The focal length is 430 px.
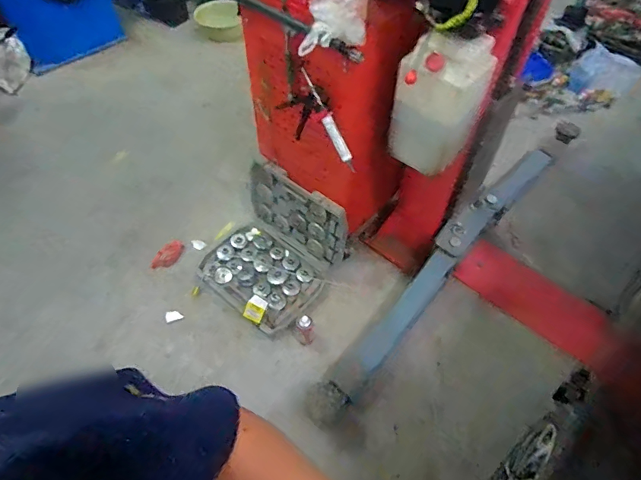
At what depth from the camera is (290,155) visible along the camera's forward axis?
162.7cm

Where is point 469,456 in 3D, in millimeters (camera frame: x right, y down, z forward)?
(506, 736, 1442)

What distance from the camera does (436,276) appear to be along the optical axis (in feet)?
5.189

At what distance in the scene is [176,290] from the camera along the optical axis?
6.314 ft

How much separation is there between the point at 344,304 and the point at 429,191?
0.607 metres

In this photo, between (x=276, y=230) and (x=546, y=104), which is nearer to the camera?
(x=276, y=230)

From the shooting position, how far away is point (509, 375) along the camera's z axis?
1.539 m

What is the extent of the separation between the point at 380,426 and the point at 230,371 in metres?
0.581

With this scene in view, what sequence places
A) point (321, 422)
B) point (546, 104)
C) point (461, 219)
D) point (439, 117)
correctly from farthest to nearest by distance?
point (546, 104)
point (461, 219)
point (321, 422)
point (439, 117)

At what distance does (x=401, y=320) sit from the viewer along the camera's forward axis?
154.6cm

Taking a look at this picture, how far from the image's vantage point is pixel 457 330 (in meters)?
1.671

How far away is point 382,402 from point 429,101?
3.492 ft

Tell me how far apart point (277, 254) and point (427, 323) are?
0.684 meters

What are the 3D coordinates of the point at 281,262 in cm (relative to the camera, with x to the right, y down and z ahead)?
(-16.6, 9.6, 182.9)

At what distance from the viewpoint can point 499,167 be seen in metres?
2.677

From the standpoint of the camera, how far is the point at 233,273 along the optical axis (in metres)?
1.793

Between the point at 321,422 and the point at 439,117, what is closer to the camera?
the point at 439,117

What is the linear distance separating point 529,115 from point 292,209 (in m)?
1.717

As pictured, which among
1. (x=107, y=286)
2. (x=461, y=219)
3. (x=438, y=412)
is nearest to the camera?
(x=438, y=412)

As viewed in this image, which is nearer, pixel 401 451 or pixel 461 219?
pixel 401 451

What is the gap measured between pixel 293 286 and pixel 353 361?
0.415m

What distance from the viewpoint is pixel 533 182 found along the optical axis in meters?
2.023

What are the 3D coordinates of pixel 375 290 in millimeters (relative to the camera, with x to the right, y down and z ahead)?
(231, 213, 1793)
